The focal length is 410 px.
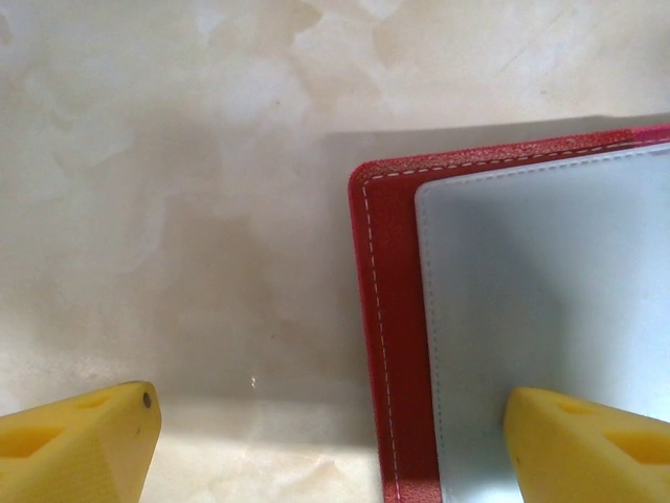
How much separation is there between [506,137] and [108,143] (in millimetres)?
89

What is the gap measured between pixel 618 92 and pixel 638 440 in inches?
2.68

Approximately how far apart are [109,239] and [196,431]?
0.05 m

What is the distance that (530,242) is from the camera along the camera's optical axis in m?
0.09

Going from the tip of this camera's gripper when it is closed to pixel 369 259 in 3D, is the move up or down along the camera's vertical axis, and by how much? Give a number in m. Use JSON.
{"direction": "up", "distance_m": 0.033}

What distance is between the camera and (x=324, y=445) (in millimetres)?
104

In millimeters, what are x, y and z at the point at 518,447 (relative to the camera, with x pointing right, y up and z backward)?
(41, -42, -88)

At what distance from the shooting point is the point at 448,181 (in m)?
0.09

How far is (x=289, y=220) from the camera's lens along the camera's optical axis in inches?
3.72

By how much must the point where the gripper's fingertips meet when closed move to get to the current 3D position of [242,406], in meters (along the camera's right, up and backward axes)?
(-0.022, -0.004, -0.010)

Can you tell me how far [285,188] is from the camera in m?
0.09

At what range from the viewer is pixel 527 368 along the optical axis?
0.10 meters

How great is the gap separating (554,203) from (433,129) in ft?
0.10

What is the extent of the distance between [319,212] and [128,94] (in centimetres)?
5.0

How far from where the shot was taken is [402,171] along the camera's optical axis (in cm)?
8.7

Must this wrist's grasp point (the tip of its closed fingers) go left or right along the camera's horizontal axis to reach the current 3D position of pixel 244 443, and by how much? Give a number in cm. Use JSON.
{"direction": "left", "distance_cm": 2.2}

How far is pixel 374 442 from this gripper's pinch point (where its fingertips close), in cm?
1.9

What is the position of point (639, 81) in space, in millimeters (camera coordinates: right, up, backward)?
(65, 36, -85)

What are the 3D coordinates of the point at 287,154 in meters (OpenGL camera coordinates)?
(-0.009, 0.022, -0.092)

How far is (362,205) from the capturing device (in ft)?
0.29

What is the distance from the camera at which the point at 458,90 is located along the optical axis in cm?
8.7

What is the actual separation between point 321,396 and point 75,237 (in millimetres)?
71
